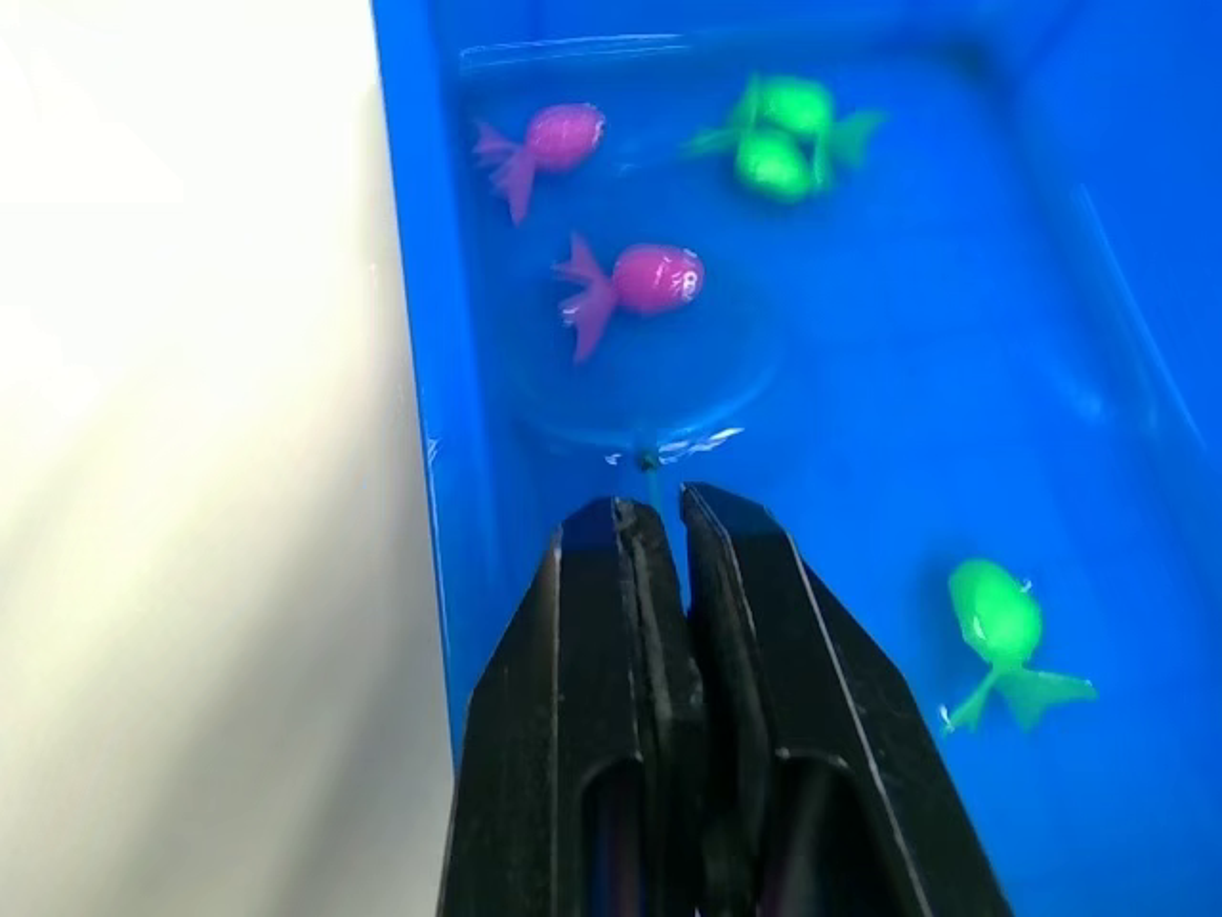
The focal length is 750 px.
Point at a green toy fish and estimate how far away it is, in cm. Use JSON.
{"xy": [795, 106], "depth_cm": 20.8}
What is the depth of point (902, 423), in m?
0.190
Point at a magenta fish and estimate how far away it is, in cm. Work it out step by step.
Pixel: (566, 132)
Edge pixels: (491, 177), (601, 114)
Size in pixels = sqrt((601 - 491)**2 + (177 - 114)**2) = 127 px
Real size ~ 3.5 cm
Distance = focal length * real size / size in pixels = 750 * 3.5 / 127 = 20.7 cm
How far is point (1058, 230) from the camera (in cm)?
21.2
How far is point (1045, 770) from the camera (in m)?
0.159
